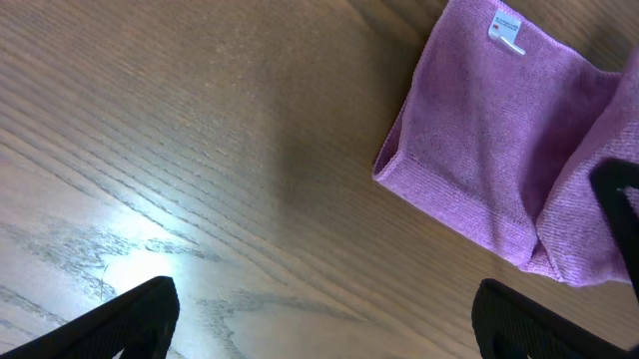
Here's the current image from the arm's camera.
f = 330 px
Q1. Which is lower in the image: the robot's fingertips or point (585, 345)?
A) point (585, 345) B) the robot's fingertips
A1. A)

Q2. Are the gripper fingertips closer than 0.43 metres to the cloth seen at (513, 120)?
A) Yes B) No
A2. A)

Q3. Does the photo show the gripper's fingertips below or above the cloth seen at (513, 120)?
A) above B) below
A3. B)

